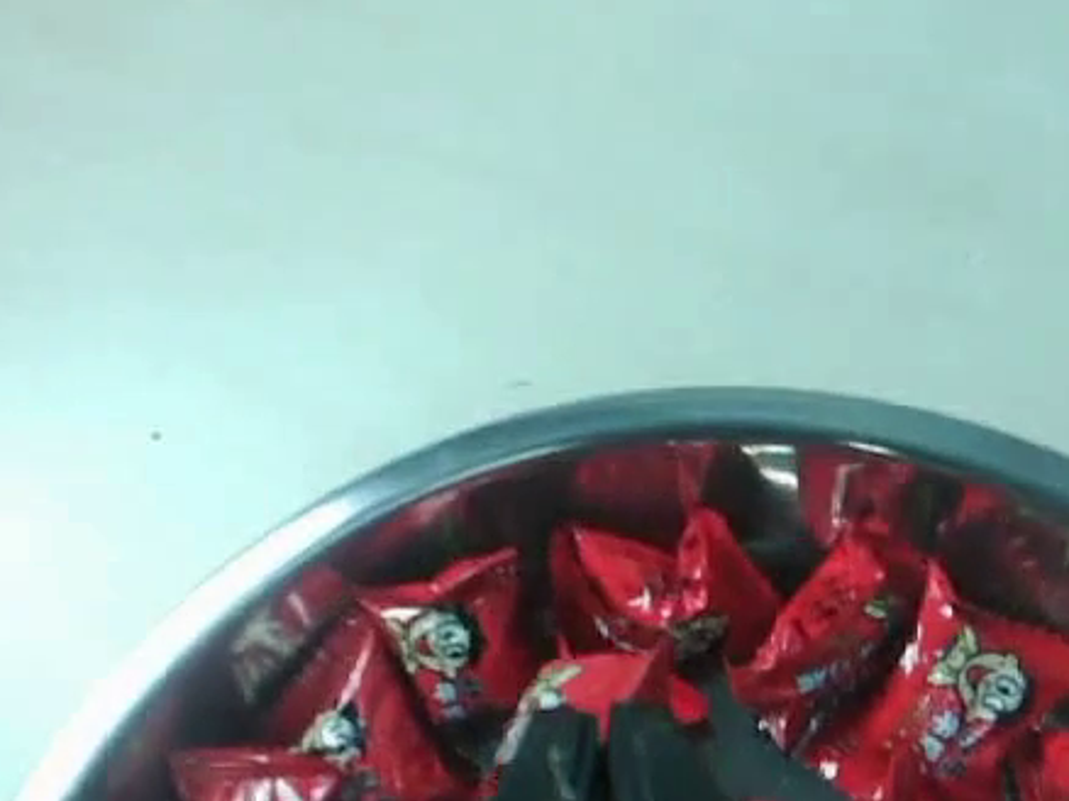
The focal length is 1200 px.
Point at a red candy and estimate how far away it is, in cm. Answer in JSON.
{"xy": [455, 626], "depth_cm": 19.6}
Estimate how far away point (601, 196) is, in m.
0.246
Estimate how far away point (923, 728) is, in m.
0.185
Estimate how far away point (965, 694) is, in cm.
18.5
